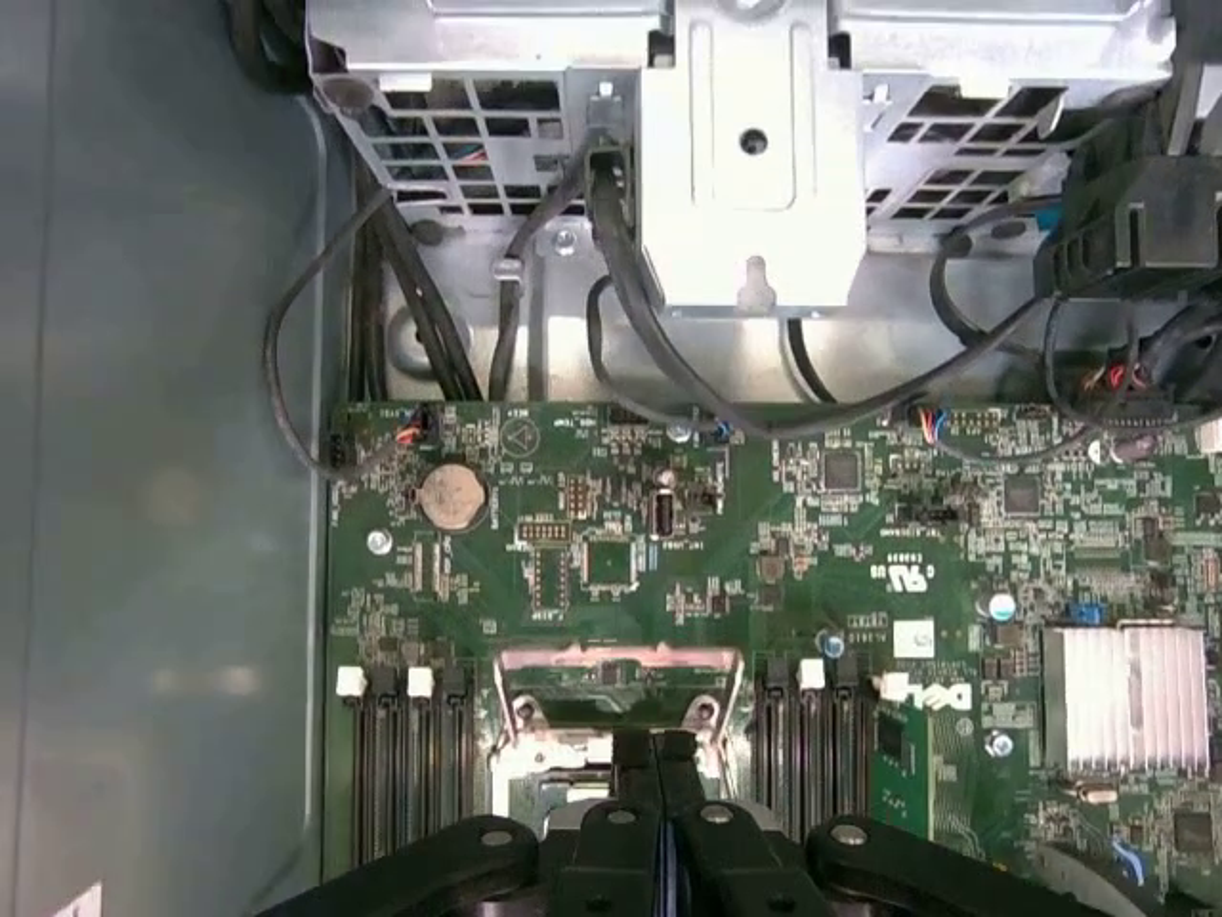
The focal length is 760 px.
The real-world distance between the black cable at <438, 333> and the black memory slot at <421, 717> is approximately 12.3 cm.
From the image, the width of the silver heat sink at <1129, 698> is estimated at 4.8 cm.
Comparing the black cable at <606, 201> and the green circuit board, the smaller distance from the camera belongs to the black cable.
